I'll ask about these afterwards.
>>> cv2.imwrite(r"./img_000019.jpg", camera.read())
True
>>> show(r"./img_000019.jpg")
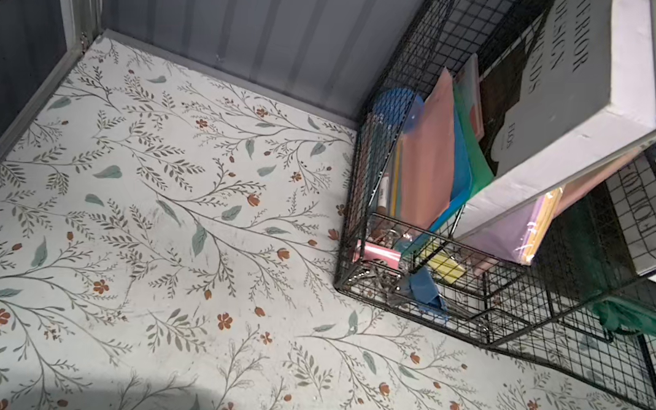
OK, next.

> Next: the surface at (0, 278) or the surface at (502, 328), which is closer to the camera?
The surface at (0, 278)
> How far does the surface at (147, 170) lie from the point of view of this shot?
18.1 inches
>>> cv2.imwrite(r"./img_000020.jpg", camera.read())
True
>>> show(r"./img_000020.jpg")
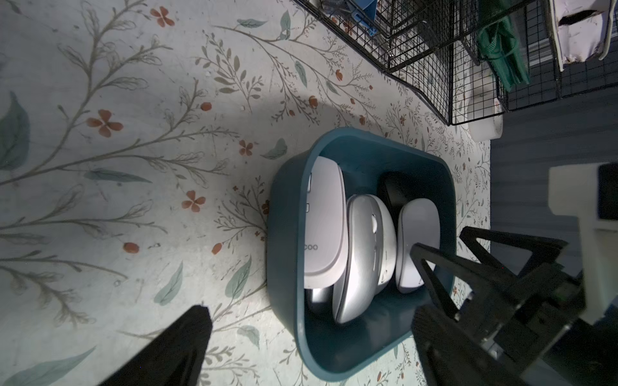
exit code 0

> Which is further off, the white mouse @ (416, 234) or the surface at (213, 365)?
The white mouse @ (416, 234)
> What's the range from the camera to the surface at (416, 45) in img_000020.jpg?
12.5 inches
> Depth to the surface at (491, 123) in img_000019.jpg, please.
19.6 inches
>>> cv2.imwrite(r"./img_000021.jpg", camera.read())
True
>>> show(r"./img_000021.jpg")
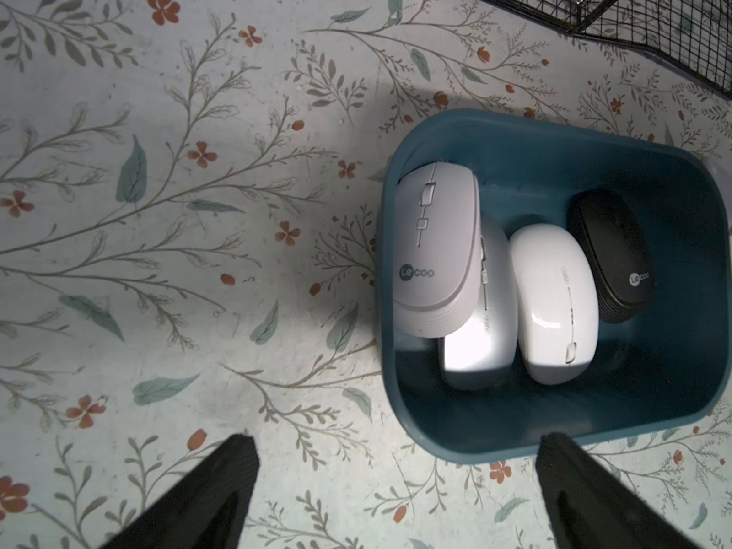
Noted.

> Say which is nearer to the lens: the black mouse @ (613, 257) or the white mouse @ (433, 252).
The white mouse
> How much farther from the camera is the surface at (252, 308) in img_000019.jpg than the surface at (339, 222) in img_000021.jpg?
8.8 inches
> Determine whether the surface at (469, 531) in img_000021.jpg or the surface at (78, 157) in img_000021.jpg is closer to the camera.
The surface at (78, 157) in img_000021.jpg
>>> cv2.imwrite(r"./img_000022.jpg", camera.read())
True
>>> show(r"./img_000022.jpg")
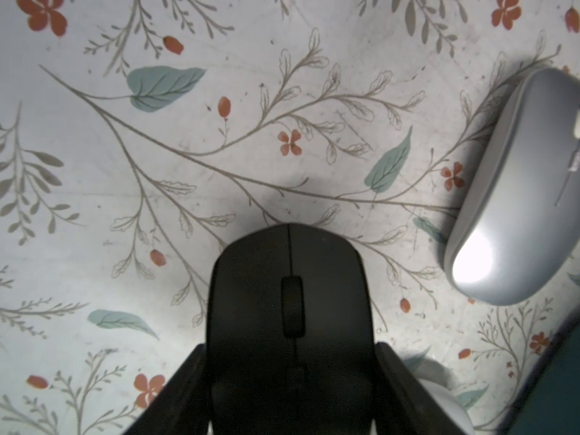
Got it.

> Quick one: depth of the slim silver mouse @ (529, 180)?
4.4 inches
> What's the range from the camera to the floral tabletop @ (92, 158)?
4.2 inches
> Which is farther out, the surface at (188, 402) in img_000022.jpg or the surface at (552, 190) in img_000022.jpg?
The surface at (552, 190) in img_000022.jpg
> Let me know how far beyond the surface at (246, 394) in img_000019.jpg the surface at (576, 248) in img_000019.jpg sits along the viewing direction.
4.1 inches
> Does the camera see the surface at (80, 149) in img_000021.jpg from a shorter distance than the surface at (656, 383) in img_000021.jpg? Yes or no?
Yes
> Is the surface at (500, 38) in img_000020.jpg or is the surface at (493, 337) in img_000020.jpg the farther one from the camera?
The surface at (500, 38) in img_000020.jpg
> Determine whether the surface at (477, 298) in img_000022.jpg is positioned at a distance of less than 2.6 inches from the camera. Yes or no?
No
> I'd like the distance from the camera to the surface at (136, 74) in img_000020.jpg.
5.2 inches
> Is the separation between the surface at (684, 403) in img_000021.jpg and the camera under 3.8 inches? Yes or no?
No
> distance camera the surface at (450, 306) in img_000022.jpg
5.4 inches
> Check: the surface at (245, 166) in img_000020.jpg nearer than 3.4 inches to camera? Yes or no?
No
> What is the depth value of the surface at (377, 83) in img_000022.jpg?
4.6 inches
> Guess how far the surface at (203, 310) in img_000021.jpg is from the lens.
7.2 inches
